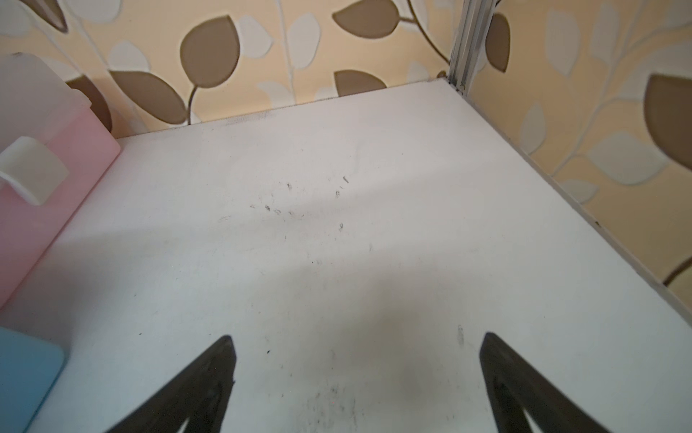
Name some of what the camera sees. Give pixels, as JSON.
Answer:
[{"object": "pink toolbox", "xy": [48, 188]}]

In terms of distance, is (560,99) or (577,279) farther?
(560,99)

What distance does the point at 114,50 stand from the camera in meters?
0.353

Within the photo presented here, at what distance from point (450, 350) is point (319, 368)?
0.102 meters

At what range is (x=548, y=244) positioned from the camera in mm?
240

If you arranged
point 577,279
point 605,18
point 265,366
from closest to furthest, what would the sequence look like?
point 265,366 → point 577,279 → point 605,18

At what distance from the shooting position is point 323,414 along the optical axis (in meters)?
0.171

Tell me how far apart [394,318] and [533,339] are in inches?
4.23

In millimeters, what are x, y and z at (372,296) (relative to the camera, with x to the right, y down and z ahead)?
(22, 69, 219)

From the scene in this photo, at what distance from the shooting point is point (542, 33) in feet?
1.009

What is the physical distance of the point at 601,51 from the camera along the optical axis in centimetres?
25.1

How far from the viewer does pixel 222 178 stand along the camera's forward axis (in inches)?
13.29

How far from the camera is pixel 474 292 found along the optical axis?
0.705 ft

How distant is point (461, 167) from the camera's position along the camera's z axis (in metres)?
0.316

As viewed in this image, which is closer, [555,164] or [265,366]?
[265,366]

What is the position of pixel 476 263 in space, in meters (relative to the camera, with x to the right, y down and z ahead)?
(0.122, 0.044, 0.231)

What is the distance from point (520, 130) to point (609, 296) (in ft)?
0.789

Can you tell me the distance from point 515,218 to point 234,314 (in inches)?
11.72
